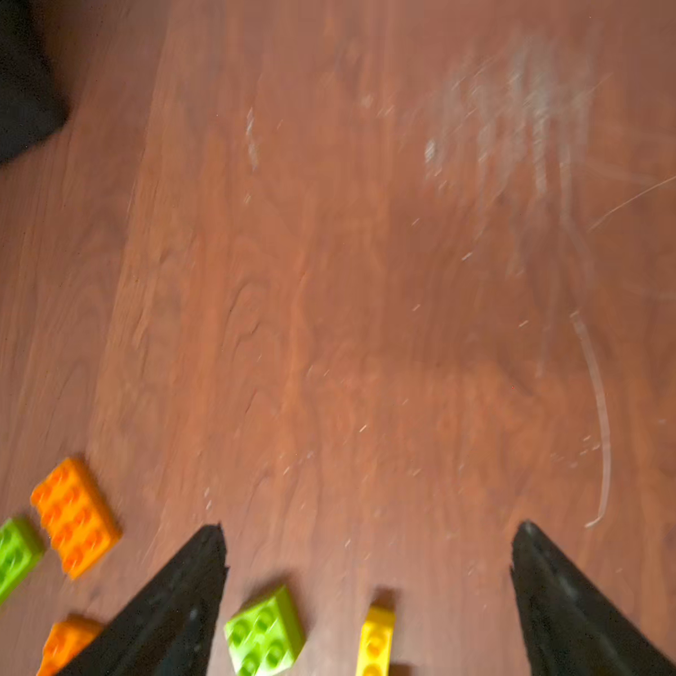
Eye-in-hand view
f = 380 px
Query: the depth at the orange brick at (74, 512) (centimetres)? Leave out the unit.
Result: 24.8
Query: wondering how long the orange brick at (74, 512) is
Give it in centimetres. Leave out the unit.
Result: 6.3
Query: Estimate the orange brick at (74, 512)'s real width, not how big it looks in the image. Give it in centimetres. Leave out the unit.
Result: 4.0
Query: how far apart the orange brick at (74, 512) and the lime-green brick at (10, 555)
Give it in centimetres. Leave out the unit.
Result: 5.3
